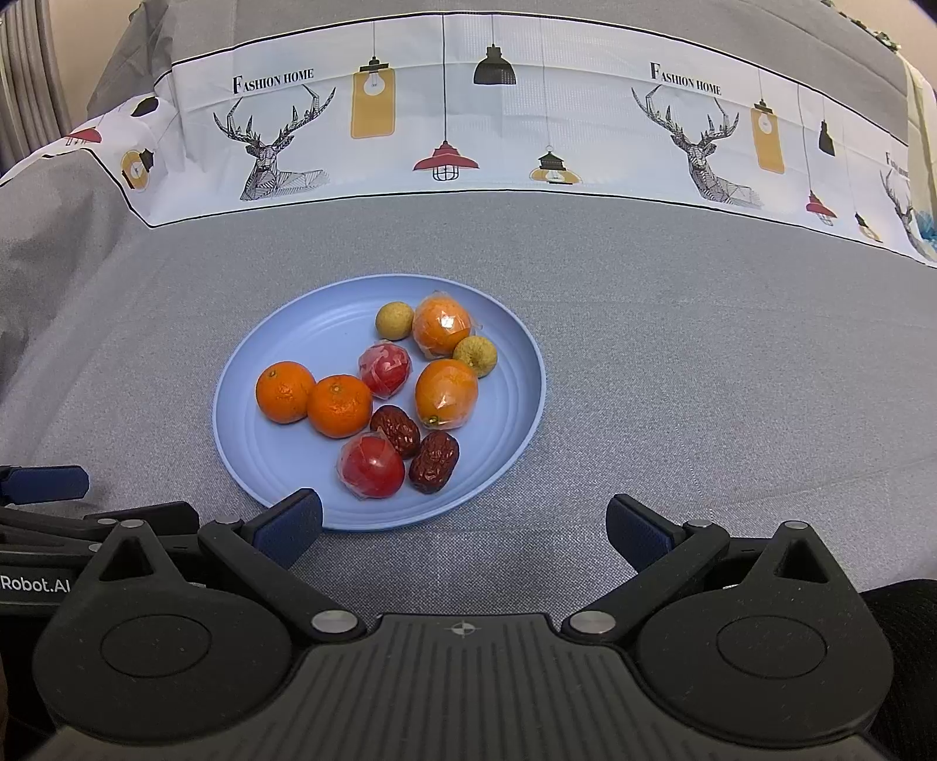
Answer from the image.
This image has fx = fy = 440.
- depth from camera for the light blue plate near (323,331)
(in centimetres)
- approximately 30.9 centimetres
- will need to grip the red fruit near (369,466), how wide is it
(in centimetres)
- approximately 3.1 centimetres
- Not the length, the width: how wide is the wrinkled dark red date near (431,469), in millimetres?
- approximately 20 millimetres
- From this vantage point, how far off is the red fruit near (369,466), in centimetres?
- approximately 20.9 centimetres
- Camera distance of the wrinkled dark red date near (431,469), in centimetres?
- approximately 21.7 centimetres
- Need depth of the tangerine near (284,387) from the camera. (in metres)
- approximately 0.240 metres
